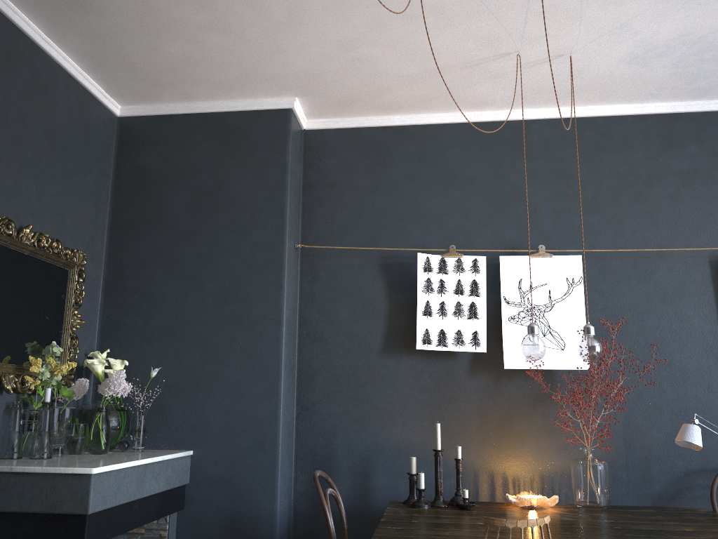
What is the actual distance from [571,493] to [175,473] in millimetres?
2100

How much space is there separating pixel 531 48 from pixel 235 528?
2.91m

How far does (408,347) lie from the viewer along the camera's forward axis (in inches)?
143

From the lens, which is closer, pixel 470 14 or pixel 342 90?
pixel 470 14

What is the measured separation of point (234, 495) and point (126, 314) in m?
1.19

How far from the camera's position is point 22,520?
243cm

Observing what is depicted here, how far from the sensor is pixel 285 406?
11.3ft

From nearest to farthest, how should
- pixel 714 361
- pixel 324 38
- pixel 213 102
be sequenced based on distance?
pixel 324 38, pixel 714 361, pixel 213 102

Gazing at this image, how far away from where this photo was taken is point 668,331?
3473 millimetres

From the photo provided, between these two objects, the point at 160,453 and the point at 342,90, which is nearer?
the point at 160,453

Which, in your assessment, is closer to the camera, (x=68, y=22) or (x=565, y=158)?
(x=68, y=22)

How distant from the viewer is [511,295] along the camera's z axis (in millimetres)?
3525

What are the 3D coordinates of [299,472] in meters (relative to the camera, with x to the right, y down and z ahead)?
(-0.34, 1.11, 3.57)

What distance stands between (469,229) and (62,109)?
2.35 metres

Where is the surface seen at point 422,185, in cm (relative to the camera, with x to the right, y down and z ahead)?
(39, -58, 382)

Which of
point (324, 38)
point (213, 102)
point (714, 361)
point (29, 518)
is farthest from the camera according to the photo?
point (213, 102)

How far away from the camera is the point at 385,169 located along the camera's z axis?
3.87 metres

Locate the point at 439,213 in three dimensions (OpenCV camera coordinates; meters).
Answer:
(0.49, -0.40, 3.77)

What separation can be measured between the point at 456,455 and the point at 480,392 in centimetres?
38

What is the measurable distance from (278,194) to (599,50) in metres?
1.87

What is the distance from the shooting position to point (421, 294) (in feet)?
11.8

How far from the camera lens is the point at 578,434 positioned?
11.2 feet

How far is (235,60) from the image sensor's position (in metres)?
3.29
